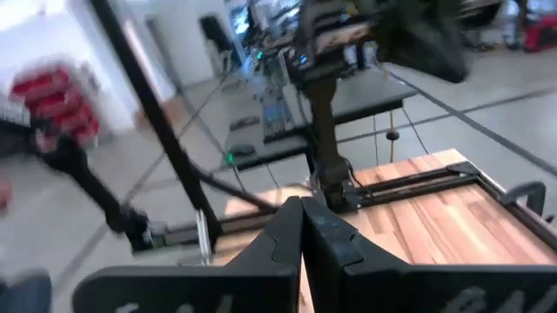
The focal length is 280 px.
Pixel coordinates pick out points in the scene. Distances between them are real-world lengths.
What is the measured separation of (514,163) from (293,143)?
77.14 inches

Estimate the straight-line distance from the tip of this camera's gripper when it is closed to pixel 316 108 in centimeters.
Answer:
51.6

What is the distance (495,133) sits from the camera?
97.83 inches

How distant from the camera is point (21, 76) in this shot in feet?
15.20

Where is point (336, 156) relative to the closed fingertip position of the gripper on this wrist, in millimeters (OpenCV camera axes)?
(140, -24, 597)

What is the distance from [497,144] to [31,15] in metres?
6.71

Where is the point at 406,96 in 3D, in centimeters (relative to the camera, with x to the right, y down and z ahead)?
(49.0, -23.0, 105.1)

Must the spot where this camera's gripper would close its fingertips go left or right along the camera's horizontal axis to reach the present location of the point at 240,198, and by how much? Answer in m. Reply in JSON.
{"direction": "left", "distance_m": 0.108}

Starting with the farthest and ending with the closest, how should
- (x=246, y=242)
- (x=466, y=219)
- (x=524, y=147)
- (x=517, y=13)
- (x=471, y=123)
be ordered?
1. (x=517, y=13)
2. (x=471, y=123)
3. (x=524, y=147)
4. (x=246, y=242)
5. (x=466, y=219)

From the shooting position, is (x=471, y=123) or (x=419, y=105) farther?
(x=419, y=105)

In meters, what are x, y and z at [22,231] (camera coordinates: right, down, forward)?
(-3.170, 0.917, 3.481)

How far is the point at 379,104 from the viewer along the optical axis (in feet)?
3.49

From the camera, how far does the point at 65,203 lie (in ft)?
12.78

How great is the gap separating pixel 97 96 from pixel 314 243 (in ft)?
20.56

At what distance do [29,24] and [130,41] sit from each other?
19.501ft

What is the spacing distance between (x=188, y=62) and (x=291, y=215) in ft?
21.14

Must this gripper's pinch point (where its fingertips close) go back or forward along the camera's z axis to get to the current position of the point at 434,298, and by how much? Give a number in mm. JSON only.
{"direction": "back", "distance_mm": 74}

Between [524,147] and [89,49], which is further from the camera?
[89,49]

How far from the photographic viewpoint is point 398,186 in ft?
2.64

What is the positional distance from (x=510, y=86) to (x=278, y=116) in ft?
10.75

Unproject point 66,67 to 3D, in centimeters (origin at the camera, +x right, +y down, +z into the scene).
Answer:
(-374.3, -162.4, 497.6)

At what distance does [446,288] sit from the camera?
0.115 feet

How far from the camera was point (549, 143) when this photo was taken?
85.41 inches

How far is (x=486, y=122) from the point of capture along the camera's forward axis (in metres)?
2.69

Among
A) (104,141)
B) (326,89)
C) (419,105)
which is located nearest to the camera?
(326,89)

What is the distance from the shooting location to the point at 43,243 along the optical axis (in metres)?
3.09
